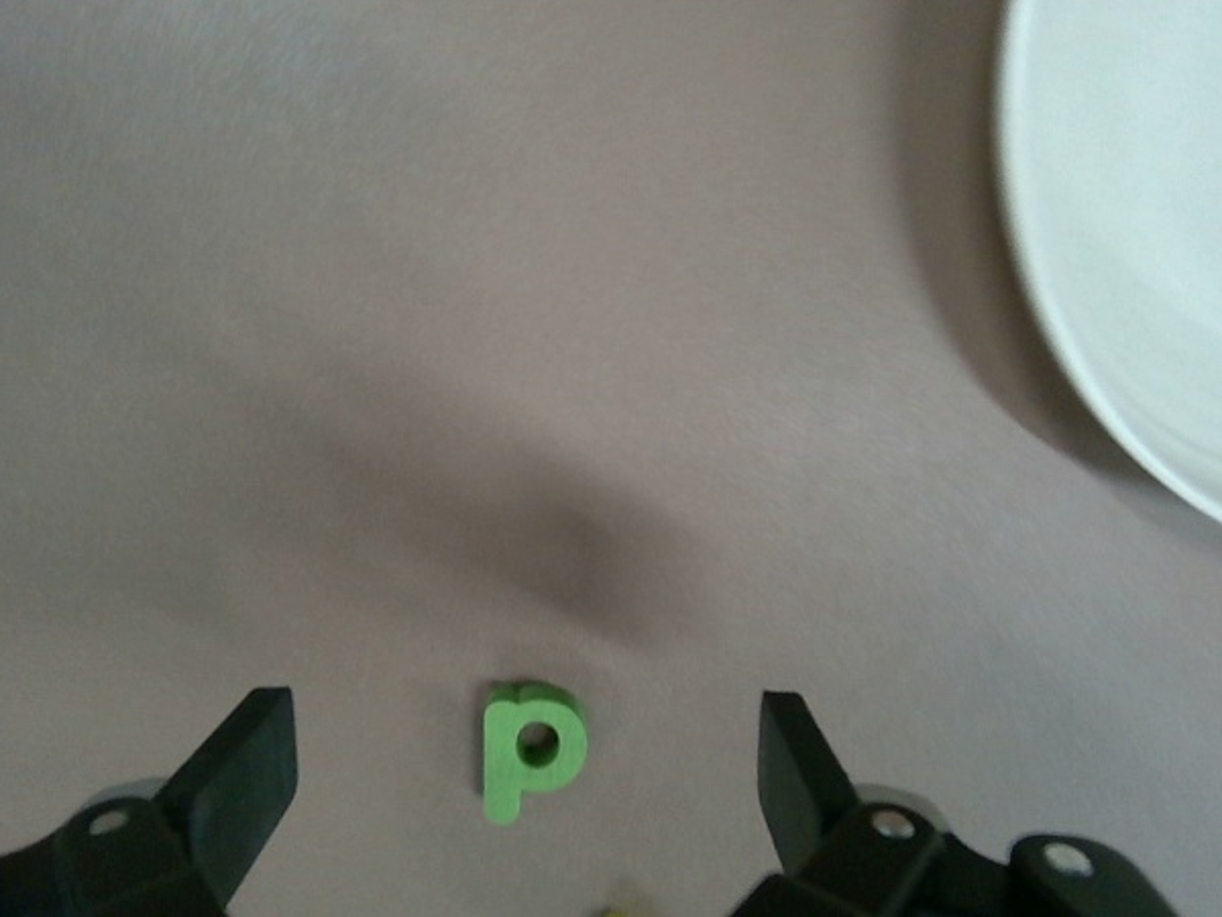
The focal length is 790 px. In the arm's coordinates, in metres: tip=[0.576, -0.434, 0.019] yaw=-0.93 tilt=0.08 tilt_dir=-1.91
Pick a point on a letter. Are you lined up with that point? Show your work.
Letter: at (526, 748)
Where the gripper would land: (528, 690)
Gap right in the picture ≈ -0.001 m
Gap up in the picture ≈ -0.018 m
Picture right, in the arm's axes = (cos(yaw), sin(yaw)) = (cos(-0.93), sin(-0.93)) = (0.598, -0.802)
Picture up, in the arm's axes = (-sin(yaw), cos(yaw)) = (0.802, 0.598)
Move = gap right * picture right + gap up * picture up = -0.001 * (0.598, -0.802) + (-0.018) * (0.802, 0.598) = (-0.015, -0.010) m
New position = tip + move = (0.576, -0.434) + (-0.015, -0.010) = (0.561, -0.444) m
Length of the move = sqrt((-0.015)^2 + (-0.010)^2) = 0.018 m
Lined up (within 0.02 m)? 0.018 < 0.02, so yes
